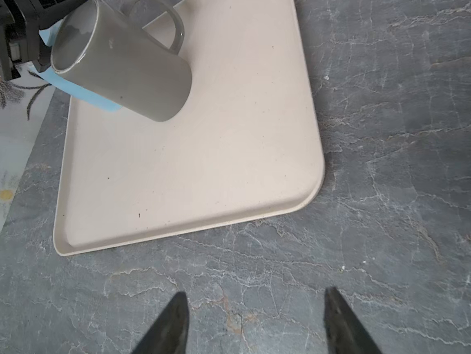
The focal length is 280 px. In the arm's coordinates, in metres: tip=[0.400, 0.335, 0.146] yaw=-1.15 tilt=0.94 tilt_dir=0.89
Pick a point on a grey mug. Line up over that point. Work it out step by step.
Grey mug: at (108, 55)
Going straight down, the gripper lands at: (346, 279)
Error right in the picture: about -0.170 m
Error up in the picture: about 0.178 m
Picture right, in the arm's axes = (cos(yaw), sin(yaw)) = (cos(-1.15), sin(-1.15)) = (0.408, -0.913)
Picture up, in the arm's axes = (-sin(yaw), cos(yaw)) = (0.913, 0.408)
Move = error right * picture right + error up * picture up = -0.170 * (0.408, -0.913) + 0.178 * (0.913, 0.408) = (0.093, 0.228) m
Goal = tip + move = (0.400, 0.335) + (0.093, 0.228) = (0.493, 0.563) m
Length of the move = sqrt(0.093^2 + 0.228^2) = 0.246 m
Lined up already (within 0.02 m)? 0.246 >= 0.02, so no
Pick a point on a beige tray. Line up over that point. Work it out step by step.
Beige tray: at (227, 165)
Going straight down, the gripper lands at: (346, 279)
Error right in the picture: about -0.102 m
Error up in the picture: about 0.094 m
Picture right, in the arm's axes = (cos(yaw), sin(yaw)) = (cos(-1.15), sin(-1.15)) = (0.408, -0.913)
Picture up, in the arm's axes = (-sin(yaw), cos(yaw)) = (0.913, 0.408)
Move = error right * picture right + error up * picture up = -0.102 * (0.408, -0.913) + 0.094 * (0.913, 0.408) = (0.044, 0.131) m
Goal = tip + move = (0.400, 0.335) + (0.044, 0.131) = (0.444, 0.466) m
Length of the move = sqrt(0.044^2 + 0.131^2) = 0.138 m
Lined up already (within 0.02 m)? 0.138 >= 0.02, so no
